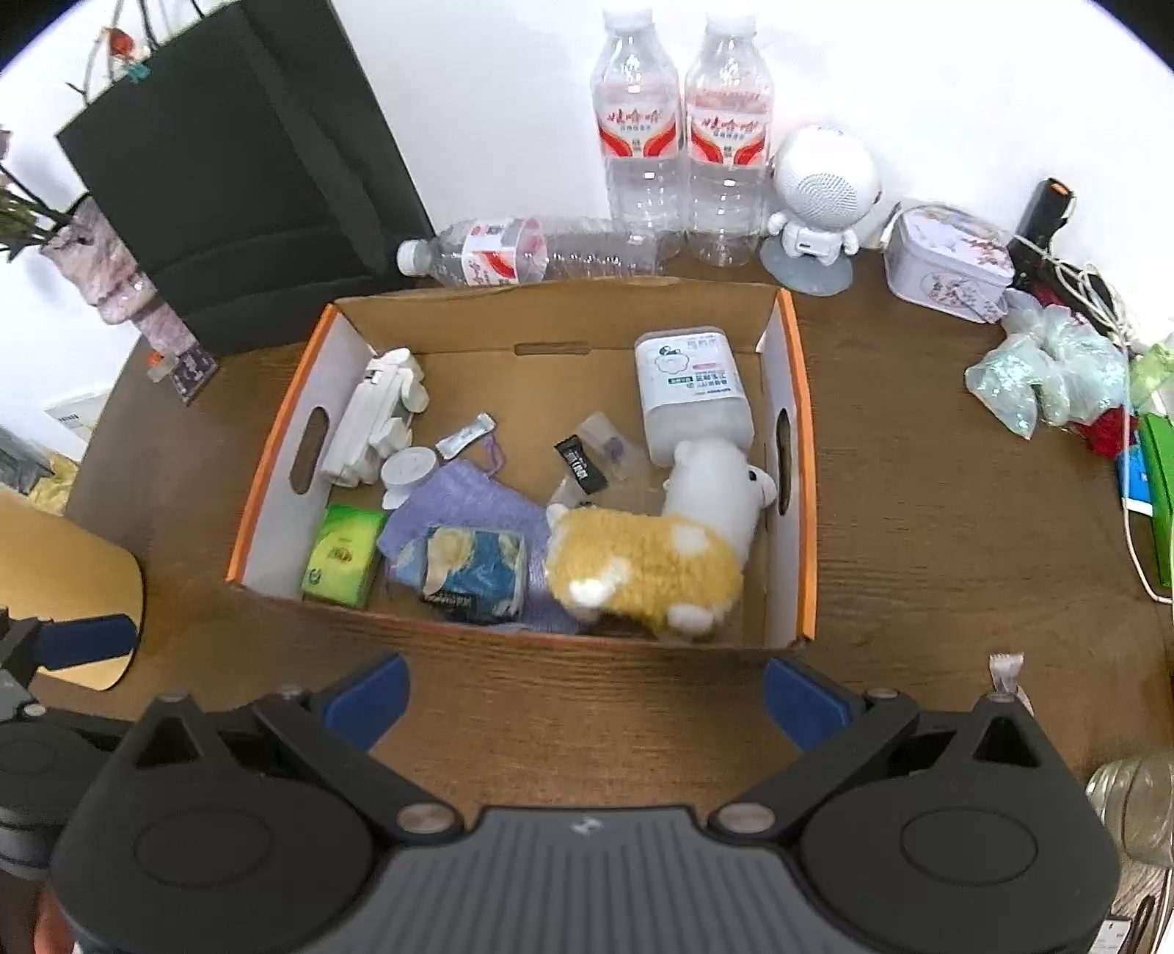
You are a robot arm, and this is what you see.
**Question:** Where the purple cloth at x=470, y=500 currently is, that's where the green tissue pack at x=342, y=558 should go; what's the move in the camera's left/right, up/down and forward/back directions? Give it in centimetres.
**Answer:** right 9.1 / up 3.9 / forward 0.1

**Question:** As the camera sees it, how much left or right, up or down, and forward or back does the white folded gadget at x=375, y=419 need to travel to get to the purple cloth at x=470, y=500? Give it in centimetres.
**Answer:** right 7.7 / down 6.0 / back 2.3

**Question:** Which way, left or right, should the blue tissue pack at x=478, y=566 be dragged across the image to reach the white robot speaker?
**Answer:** right

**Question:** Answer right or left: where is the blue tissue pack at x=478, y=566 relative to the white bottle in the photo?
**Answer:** left

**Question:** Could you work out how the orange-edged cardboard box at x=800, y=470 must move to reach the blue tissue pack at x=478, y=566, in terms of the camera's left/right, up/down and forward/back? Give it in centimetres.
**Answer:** left 17.6 / down 5.3 / forward 3.7

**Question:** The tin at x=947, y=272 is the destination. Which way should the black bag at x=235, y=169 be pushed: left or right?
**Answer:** right

